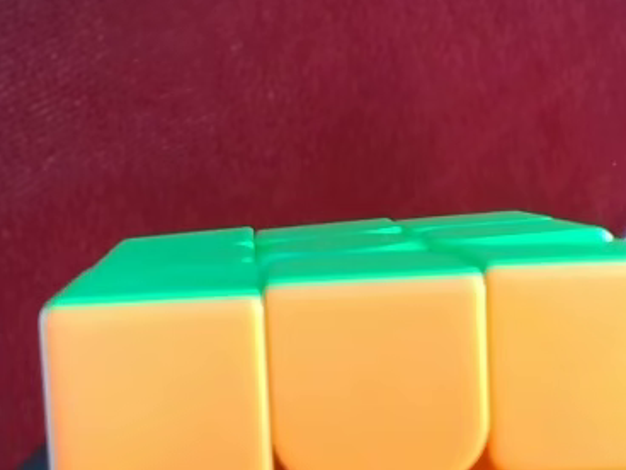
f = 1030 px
Q1. What is the true 3D distance from the surface at 7,177 to the surface at 136,336? [centimetres]
A1. 28.1

Q2. Give me the range from the camera to the surface at 385,298. [centimetres]
A2. 8.1

Q3. From this vantage point, how far off is the cube at 375,440? [centimetres]
If it isn't there, say "N/A".
A3. 8.2

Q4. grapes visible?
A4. no

